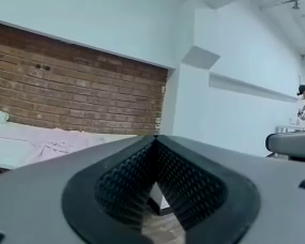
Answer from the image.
The pink garment located at x=63, y=139: less than 300 mm from camera?
[A] No
[B] Yes
Answer: A
How far away does the spot at x=168, y=194 sit from the point where this was shot?
[A] 35 mm
[B] 20 mm
[C] 62 mm
[D] 109 mm
Answer: D
Depth ordering question: the spot at x=30, y=128 in front of the spot at x=143, y=179 relative to the camera?
[A] Yes
[B] No
Answer: B
How far is the spot at x=172, y=6 from where the picture was taken?
[A] 643 mm
[B] 328 mm
Answer: A
Where along the depth axis is the spot at x=161, y=0, counting from the camera?
[A] 854 mm
[B] 598 mm
Answer: B
